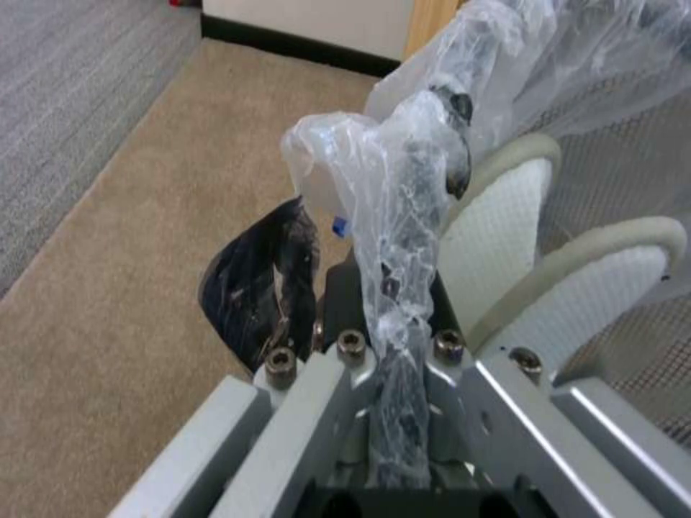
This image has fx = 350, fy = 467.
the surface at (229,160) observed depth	0.692 metres
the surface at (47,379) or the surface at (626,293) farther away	the surface at (47,379)
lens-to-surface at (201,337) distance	0.478 metres
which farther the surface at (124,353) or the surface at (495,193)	the surface at (124,353)
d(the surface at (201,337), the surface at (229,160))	0.314 metres
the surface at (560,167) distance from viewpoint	0.163 metres
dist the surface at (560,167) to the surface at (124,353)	0.496 metres
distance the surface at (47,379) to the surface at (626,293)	0.556 metres
